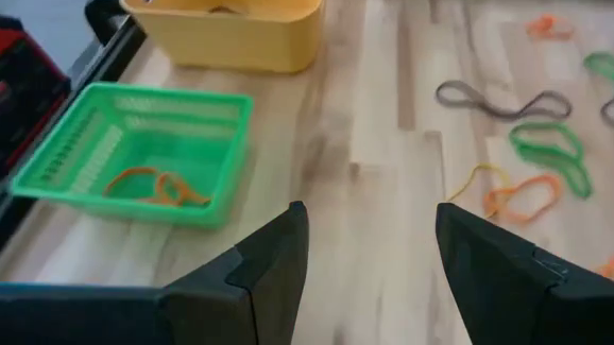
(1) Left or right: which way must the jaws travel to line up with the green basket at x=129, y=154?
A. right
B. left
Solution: B
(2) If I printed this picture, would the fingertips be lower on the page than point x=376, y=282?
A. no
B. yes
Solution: A
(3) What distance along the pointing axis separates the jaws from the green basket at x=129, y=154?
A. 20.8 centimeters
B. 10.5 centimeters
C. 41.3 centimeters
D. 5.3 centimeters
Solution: A
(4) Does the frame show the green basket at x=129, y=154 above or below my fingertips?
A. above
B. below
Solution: A
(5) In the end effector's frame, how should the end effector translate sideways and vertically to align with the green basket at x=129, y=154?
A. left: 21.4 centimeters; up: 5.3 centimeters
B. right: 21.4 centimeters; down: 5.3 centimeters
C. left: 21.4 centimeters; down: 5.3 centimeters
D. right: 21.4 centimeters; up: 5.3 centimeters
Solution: C
